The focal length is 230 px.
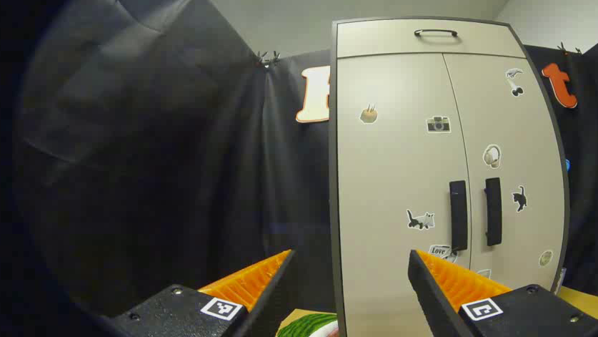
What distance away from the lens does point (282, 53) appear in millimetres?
1137

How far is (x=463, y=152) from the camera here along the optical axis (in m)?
0.340

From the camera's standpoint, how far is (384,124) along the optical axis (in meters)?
0.404

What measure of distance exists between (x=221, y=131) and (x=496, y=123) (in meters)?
0.807

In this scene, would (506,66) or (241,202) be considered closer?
(506,66)

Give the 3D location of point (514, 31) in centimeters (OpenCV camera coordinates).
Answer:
(56.6, -43.7, 30.2)

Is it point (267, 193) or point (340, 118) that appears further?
point (267, 193)

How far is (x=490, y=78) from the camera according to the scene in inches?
13.10

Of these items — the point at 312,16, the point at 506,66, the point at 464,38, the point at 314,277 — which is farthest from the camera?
the point at 312,16

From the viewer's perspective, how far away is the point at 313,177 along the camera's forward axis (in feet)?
2.971

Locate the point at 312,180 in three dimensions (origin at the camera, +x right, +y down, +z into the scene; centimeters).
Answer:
(5.3, 5.5, 90.5)

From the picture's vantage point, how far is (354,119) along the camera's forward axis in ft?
1.403

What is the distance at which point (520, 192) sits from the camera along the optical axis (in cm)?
28.2

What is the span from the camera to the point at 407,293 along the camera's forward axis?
1.103 feet

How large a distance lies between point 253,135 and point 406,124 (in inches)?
28.31

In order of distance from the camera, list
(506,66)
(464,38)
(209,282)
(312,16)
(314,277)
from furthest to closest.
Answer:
(312,16), (314,277), (209,282), (464,38), (506,66)

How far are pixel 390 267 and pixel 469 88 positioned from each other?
44.3 cm

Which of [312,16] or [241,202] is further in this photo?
[312,16]

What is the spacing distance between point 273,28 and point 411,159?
91.22 inches

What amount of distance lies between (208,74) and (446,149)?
0.734m

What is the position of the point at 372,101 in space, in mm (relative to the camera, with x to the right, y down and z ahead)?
(143, -151, 421)

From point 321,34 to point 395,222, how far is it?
2.348 meters

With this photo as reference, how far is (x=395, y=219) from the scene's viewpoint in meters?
0.369
